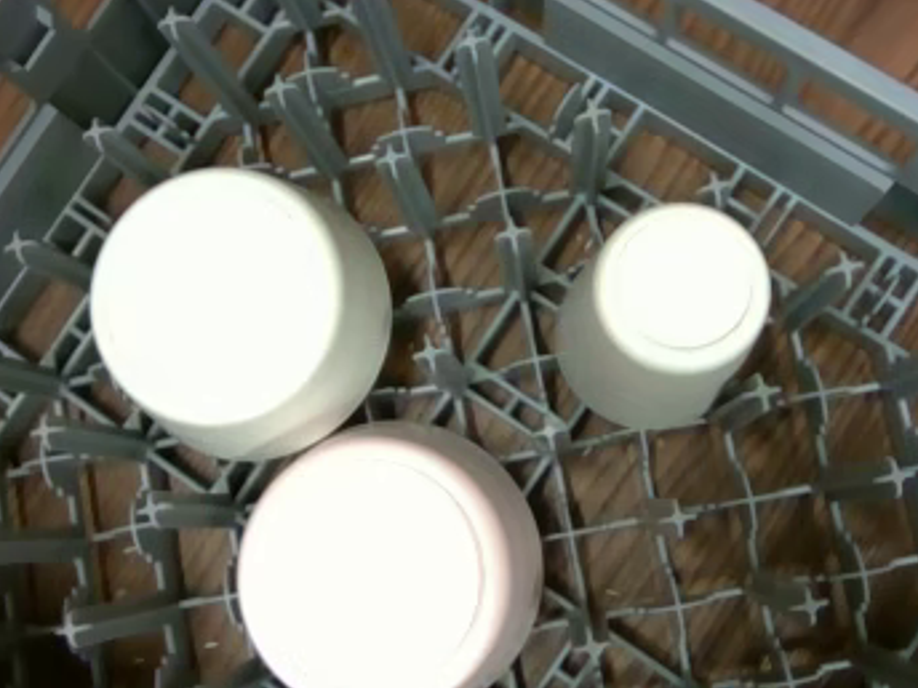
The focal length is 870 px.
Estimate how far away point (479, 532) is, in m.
0.302
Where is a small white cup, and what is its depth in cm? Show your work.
Location: (244, 310)
Endpoints: (105, 242), (371, 384)
Size in pixels = √((371 - 105)² + (384 - 242)²) = 302 px
Real size ≈ 11.3 cm
Depth = focal length × real size / size in pixels = 870 × 11.3 / 302 = 32.6 cm
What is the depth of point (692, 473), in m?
0.384
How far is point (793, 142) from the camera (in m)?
0.343
